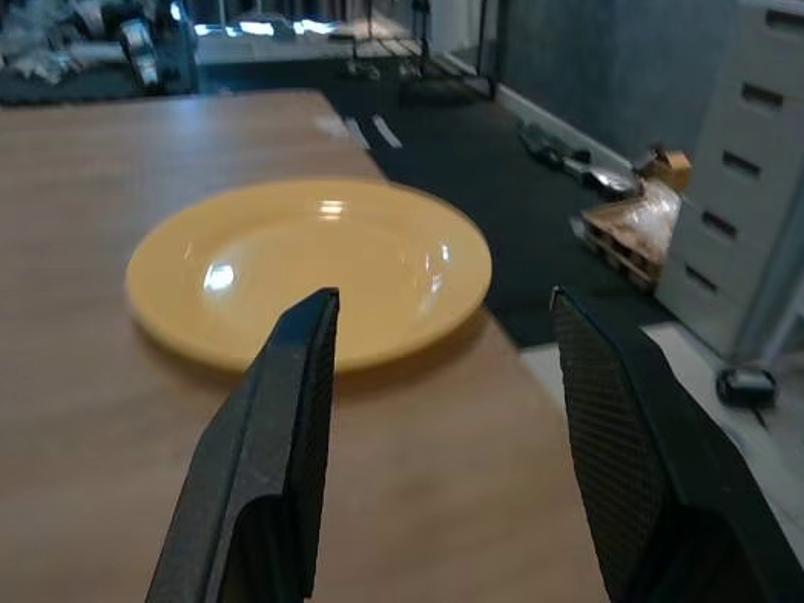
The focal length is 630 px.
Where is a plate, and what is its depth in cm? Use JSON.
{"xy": [309, 269], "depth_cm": 38.6}
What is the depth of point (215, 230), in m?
0.425
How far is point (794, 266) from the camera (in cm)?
130.0
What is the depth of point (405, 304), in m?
0.349
